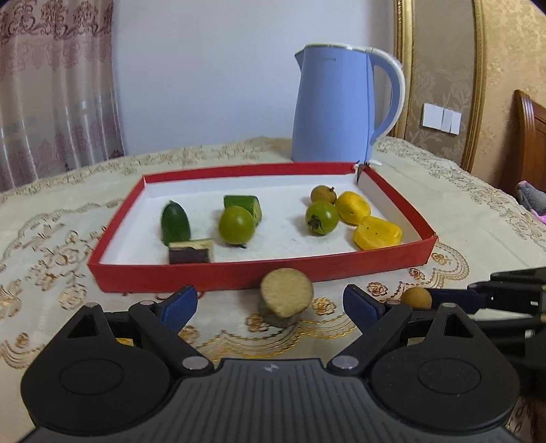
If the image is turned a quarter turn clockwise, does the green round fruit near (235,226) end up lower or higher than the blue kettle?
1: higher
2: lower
1
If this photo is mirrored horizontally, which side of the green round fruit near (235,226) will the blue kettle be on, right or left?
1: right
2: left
2
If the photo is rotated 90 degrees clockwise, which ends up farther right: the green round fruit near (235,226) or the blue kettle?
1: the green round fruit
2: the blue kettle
2
